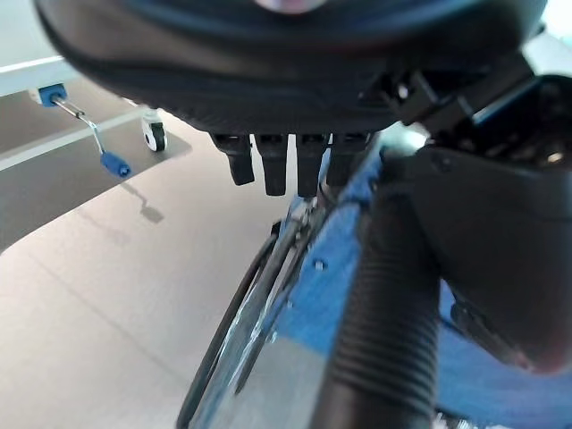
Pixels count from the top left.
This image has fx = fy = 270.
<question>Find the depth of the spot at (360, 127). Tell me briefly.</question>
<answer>The z-distance from the camera to the spot at (360, 127) is 7.5 centimeters.</answer>
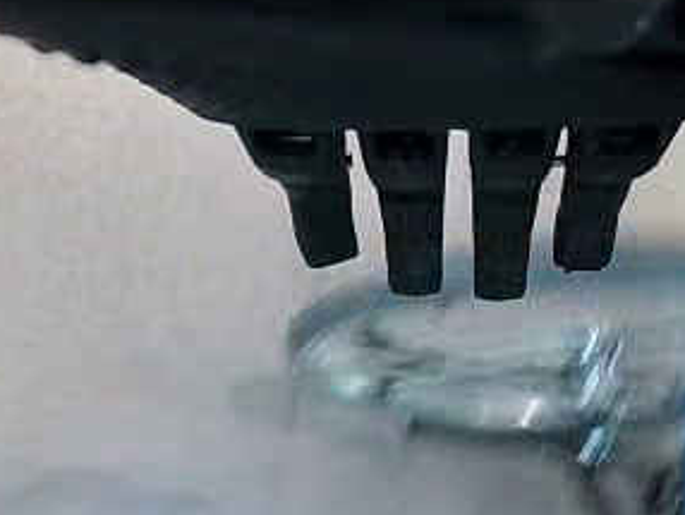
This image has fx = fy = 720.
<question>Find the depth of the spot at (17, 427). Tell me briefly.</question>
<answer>The z-distance from the camera to the spot at (17, 427) is 53.3 centimeters.</answer>
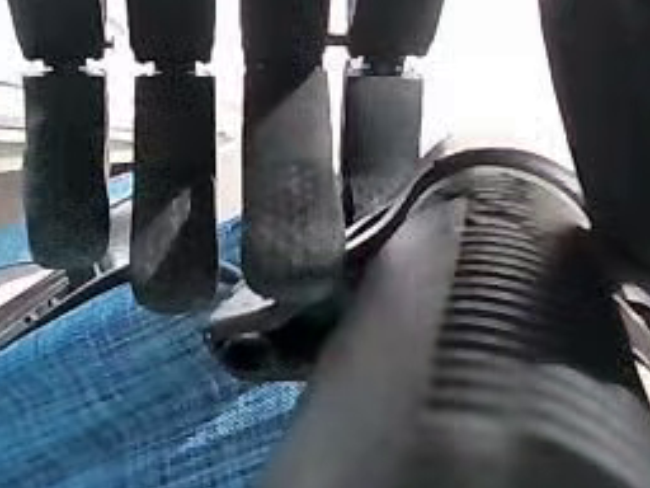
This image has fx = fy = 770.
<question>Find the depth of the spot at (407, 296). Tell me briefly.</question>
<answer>The z-distance from the camera to the spot at (407, 296) is 7.9 centimeters.</answer>
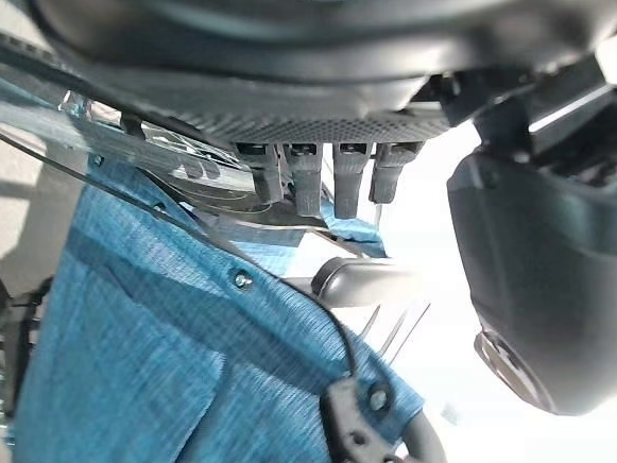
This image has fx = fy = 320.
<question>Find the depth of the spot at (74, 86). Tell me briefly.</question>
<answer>The z-distance from the camera to the spot at (74, 86) is 16.3 centimeters.</answer>
